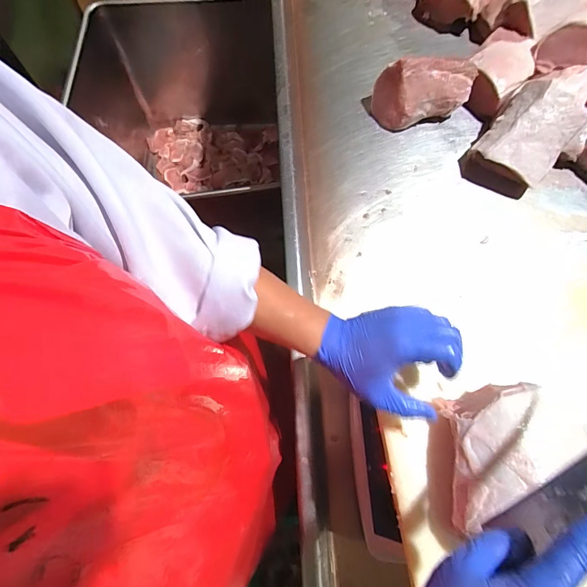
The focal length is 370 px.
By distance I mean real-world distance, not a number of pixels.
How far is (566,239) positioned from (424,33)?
21.12 inches

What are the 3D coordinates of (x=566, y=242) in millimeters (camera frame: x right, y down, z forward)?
(477, -88, 638)

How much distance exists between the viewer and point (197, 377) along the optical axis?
0.914ft

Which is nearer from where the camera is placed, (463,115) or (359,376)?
(359,376)

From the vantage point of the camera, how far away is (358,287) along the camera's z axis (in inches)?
24.93

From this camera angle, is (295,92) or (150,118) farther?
(150,118)

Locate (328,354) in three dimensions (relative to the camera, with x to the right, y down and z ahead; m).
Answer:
(0.034, 0.059, 0.356)

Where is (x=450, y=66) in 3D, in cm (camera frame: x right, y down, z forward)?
(28.6, -41.2, 66.4)

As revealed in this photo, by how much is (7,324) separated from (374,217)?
0.596 meters

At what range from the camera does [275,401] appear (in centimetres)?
86.7

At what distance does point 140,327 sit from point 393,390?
23.2 cm

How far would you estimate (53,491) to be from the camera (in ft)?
0.542

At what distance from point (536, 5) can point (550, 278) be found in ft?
1.735

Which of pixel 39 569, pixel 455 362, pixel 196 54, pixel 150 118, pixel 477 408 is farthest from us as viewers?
pixel 150 118

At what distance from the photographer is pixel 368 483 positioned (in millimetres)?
492

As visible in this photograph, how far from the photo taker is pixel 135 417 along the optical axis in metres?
0.215

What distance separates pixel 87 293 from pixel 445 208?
63.1 cm

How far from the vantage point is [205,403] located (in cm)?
28.0

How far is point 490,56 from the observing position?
69.8cm

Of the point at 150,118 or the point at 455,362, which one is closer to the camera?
the point at 455,362

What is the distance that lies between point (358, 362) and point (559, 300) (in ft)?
1.496

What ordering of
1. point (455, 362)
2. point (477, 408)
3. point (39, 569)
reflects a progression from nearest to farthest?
1. point (39, 569)
2. point (455, 362)
3. point (477, 408)

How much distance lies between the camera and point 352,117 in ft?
2.431
